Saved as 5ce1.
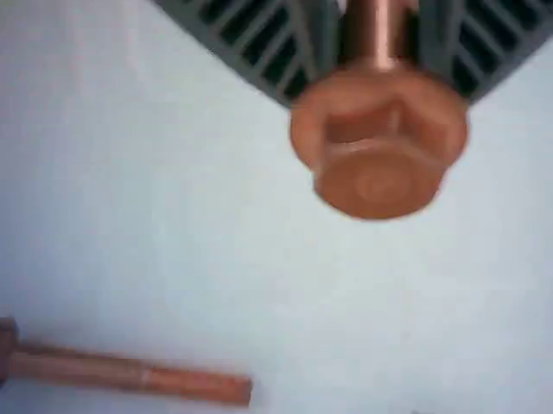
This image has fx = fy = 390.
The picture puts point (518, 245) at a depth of 9.7 in.
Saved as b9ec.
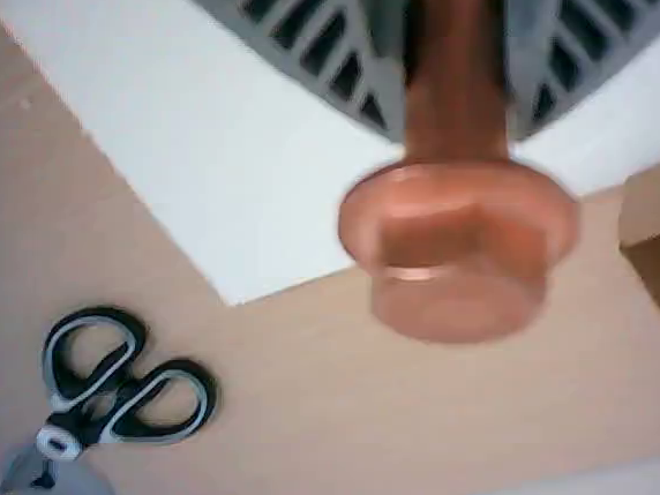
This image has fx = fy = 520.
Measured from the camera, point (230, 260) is 13.0 in away.
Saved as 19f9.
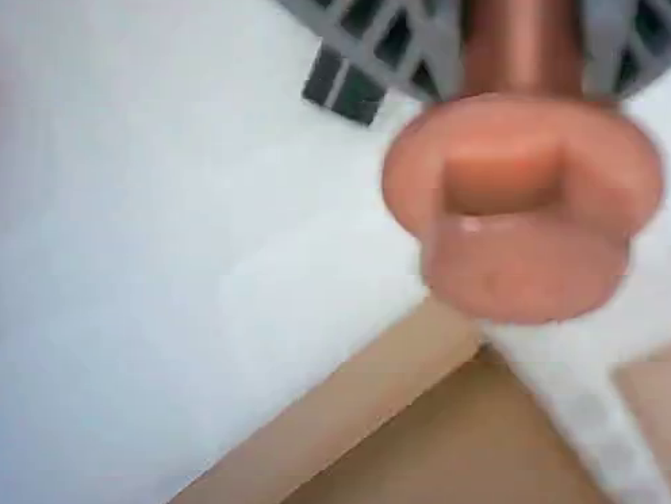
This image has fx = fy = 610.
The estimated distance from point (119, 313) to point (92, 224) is 2.0 in.
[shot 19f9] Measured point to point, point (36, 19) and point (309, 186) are 7.3 in apart.
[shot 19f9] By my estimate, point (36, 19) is 13.6 in from the camera.
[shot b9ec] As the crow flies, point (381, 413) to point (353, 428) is 0.9 in.
